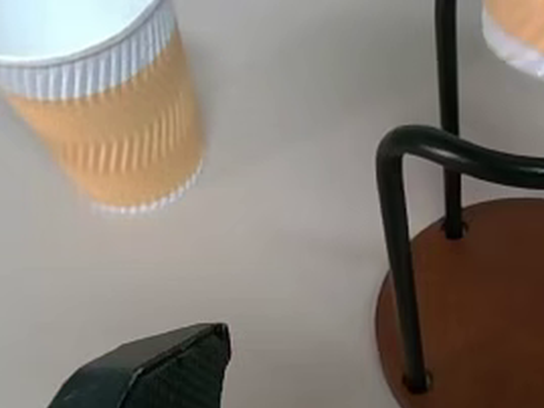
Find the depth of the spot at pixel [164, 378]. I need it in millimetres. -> I'd estimate 84 mm.
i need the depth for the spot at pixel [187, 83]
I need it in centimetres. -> That's 30.8 cm.
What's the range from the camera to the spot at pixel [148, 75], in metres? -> Roughly 0.285 m.
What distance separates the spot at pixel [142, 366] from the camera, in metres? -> It's roughly 0.082 m from the lens.
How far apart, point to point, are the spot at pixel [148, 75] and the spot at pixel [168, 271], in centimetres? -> That's roughly 7.4 cm.
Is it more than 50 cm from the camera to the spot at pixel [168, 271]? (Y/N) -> N
